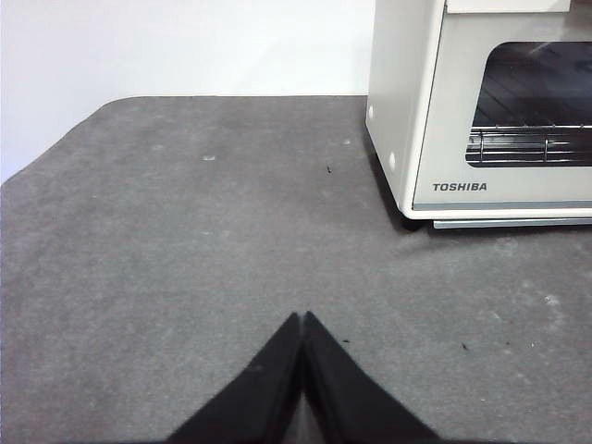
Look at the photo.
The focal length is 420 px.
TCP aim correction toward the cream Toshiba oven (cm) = right by 9.2 / up by 5.6
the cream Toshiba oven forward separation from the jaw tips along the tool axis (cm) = 19.1
